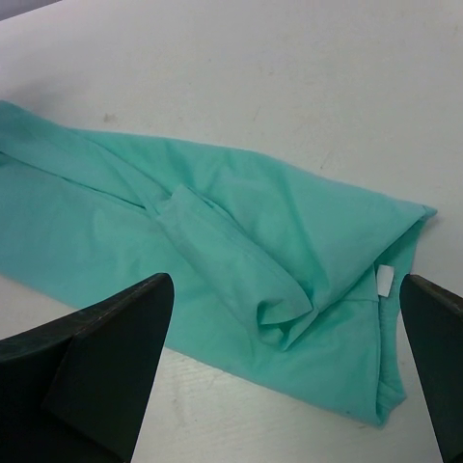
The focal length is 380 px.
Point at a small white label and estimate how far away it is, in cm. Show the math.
Location: (386, 272)
Edges: (381, 295), (386, 265)
Size in pixels = sqrt((386 - 381)**2 + (295 - 265)**2) = 30 px
Real size ~ 2.4 cm
Distance from the camera = focal length * real size / size in pixels = 380 * 2.4 / 30 = 30.4 cm
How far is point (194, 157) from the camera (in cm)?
39.6
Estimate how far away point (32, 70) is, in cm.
49.9
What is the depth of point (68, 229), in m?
0.40
